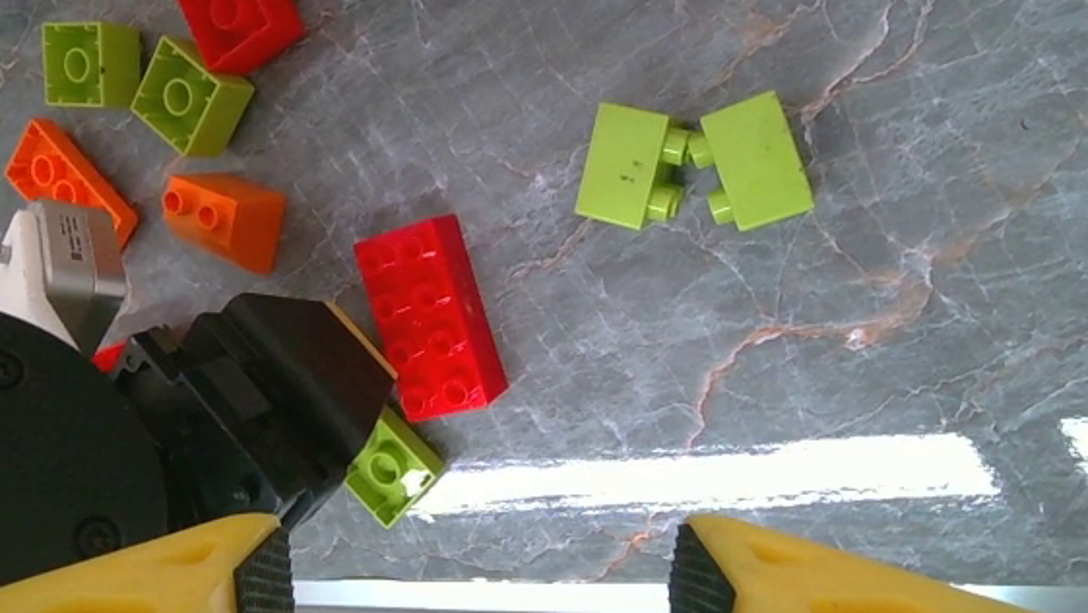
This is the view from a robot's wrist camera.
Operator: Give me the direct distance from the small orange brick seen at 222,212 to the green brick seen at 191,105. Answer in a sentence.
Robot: I'd say 4.1cm.
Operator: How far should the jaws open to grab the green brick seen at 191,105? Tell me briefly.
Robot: Something like 3.8cm.
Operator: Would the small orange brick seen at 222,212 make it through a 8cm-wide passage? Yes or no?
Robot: yes
